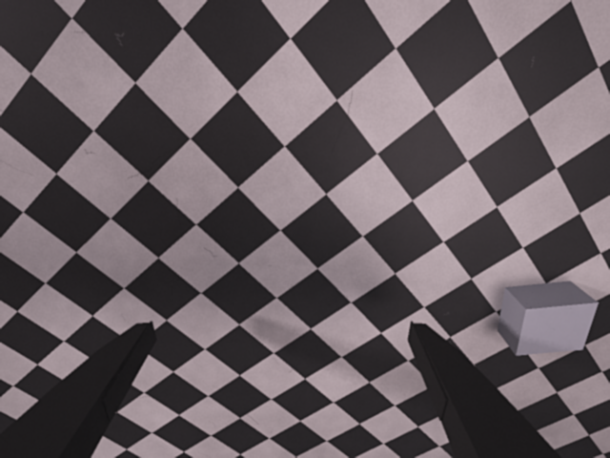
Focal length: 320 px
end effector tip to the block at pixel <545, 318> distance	0.116m
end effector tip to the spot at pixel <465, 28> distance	0.131m
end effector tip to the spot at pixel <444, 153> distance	0.098m
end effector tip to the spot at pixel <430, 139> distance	0.098m
